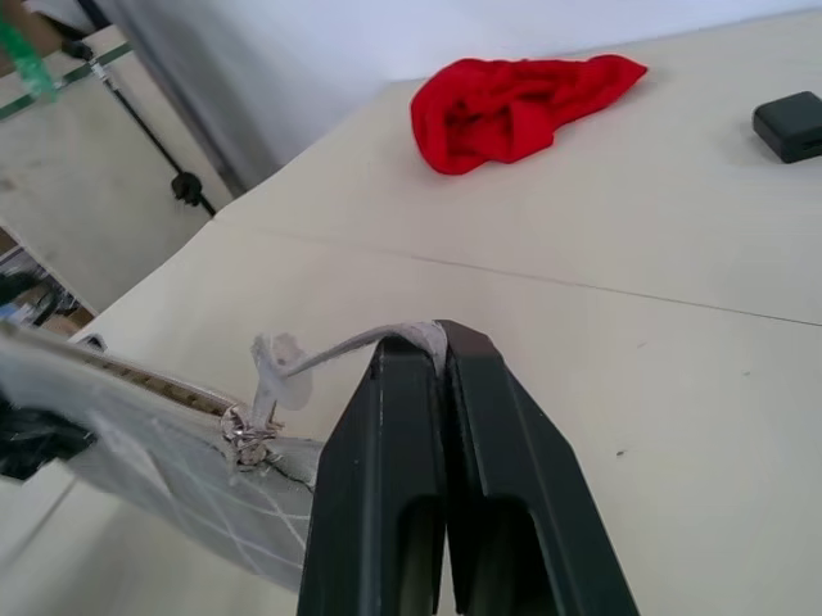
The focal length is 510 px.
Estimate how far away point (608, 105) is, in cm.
52.5
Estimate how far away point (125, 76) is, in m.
0.969
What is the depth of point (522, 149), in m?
0.509
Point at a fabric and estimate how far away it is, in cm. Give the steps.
Pixel: (497, 109)
Edge pixels: (412, 127), (642, 76)
Size in the image = √((642 − 412)² + (127 − 76)²) = 236 px
Real size ≈ 24.1 cm
Distance from the camera = focal length × real size ÷ size in the image = 510 × 24.1 ÷ 236 = 52.1 cm
